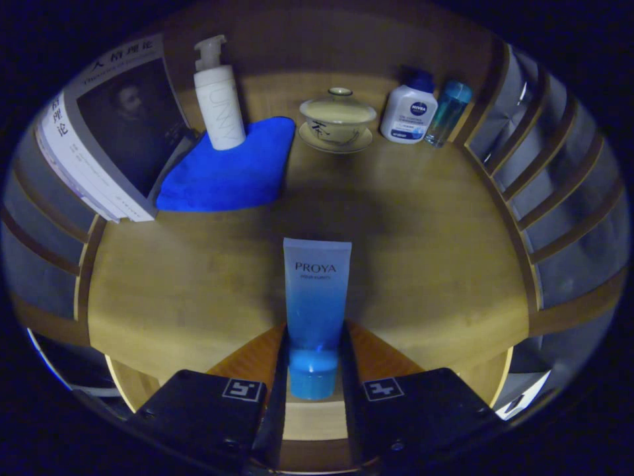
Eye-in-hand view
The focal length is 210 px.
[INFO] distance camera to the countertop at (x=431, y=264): 0.171 metres
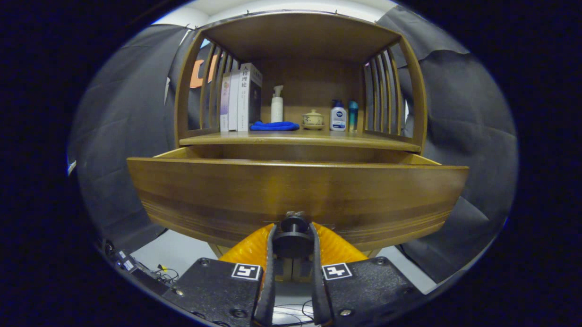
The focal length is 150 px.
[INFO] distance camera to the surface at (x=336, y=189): 0.140 metres
